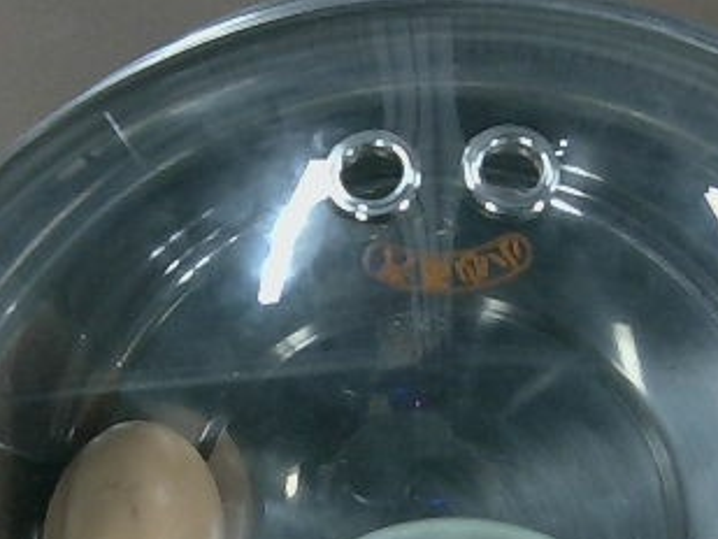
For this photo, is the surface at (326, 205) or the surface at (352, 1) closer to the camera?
The surface at (352, 1).
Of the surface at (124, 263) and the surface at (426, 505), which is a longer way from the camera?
The surface at (426, 505).
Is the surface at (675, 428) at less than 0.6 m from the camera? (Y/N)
Y.
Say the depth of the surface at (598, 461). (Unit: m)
Roughly 0.282 m.
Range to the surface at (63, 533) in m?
Roughly 0.244 m.
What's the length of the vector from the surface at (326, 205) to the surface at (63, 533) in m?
Roughly 0.097 m.
